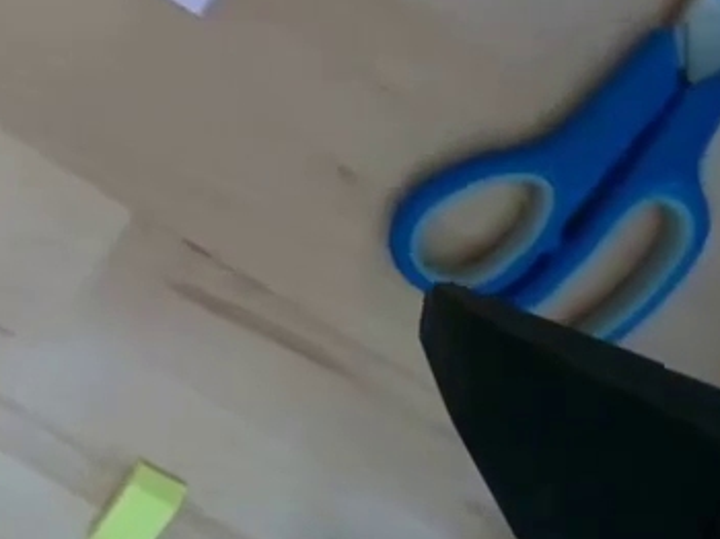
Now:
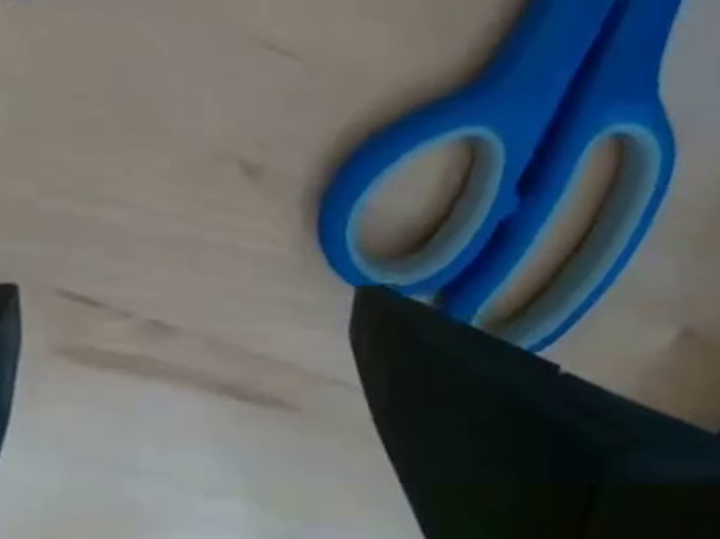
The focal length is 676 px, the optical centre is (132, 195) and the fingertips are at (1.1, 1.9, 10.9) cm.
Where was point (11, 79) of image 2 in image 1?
[178, 75]
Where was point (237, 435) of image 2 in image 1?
[298, 387]
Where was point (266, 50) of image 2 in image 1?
[376, 87]
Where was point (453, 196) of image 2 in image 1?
[508, 227]
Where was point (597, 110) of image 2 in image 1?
[643, 181]
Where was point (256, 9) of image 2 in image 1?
[374, 55]
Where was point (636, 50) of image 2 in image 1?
[685, 138]
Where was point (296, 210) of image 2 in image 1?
[377, 213]
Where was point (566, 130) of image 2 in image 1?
[612, 193]
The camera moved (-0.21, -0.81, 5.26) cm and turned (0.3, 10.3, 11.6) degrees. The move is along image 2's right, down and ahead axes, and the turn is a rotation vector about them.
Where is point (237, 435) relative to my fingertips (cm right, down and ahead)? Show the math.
Same point in image 1: (298, 387)
Lens distortion: small
Corrected for the turn = (298, 387) rotated by (-0.3, -10.3, -11.6) degrees = (208, 361)
Shift in y = 361 - 435 = -74 px
Pixels from centre = 361 - 195 = 166 px
Depth = (focal length * move down - pixels from centre * move ahead) / shift = (676 * (-0.81) - 166 * 5.26) / (-74) = (-547.56 - 873.16) / (-74) = -1420.72 / (-74) = 19.2 cm
Right of the camera = (x - centre x) * depth / focal length = (237 - 132) * 19.2 / 676 = 3.0 cm
Down from the camera = (y - centre y) * depth / focal length = (435 - 195) * 19.2 / 676 = 6.8 cm
Offset = (right, down, depth) - fingertips = (3.0, 6.8, 19.2) - (1.1, 1.9, 10.9) = (1.9, 4.9, 8.3) cm
Would closing now pinch that exact spot? no
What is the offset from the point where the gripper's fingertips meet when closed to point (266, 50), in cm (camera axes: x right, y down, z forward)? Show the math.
Same point in image 1: (376, 87)
Lens distortion: small
Corrected for the turn = (376, 87) rotated by (-0.3, -10.3, -11.6) degrees = (222, 62)
Shift in x = 222 - 266 = -44 px
Pixels from centre = 222 - 132 = 90 px
Depth = (focal length * move right - pixels from centre * move ahead) / shift = (676 * (-0.21) - 90 * 5.26) / (-44) = (-141.96 - 473.4) / (-44) = -615.36 / (-44) = 14.0 cm
Right of the camera = (x - centre x) * depth / focal length = (266 - 132) * 14.0 / 676 = 2.8 cm
Down from the camera = (y - centre y) * depth / focal length = (50 - 195) * 14.0 / 676 = -3.0 cm
Offset = (right, down, depth) - fingertips = (2.8, -3.0, 14.0) - (1.1, 1.9, 10.9) = (1.7, -4.9, 3.1) cm
Would closing now pinch that exact spot? no
